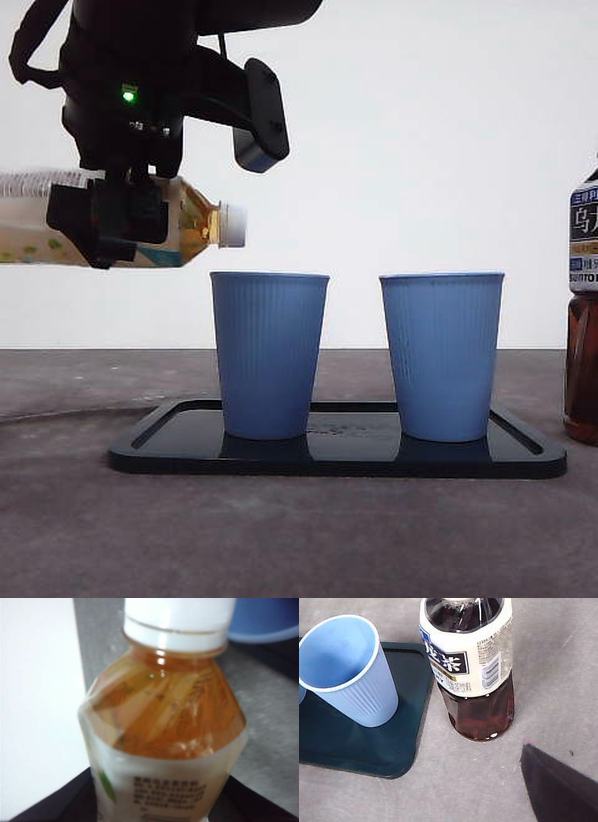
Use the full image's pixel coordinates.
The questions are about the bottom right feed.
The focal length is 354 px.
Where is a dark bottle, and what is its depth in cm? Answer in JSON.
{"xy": [468, 653], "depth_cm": 22.4}
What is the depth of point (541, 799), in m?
0.106
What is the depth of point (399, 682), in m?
0.409
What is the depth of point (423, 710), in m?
0.382
